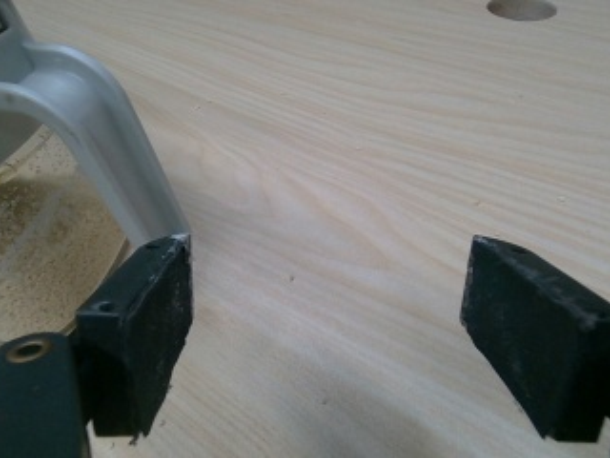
distance from the surface at [319, 397] to the surface at [500, 163] is roughly one hundred forty-four millimetres
From the lens, the surface at [281, 37] is about three hundred fifteen millimetres away.
Of the surface at [500, 163] and the surface at [357, 329], the shallower in depth is the surface at [357, 329].
In this image, the surface at [441, 239] is behind the surface at [319, 397] by roughly forty-two millimetres.
From the look of it, the surface at [521, 426] is one hundred twenty-five millimetres from the camera.
Seen from the camera, the surface at [342, 340] lies at a depth of one hundred forty-six millimetres.
Measured point to point, the surface at [281, 37] and the surface at [357, 329] are two hundred fifty millimetres apart.
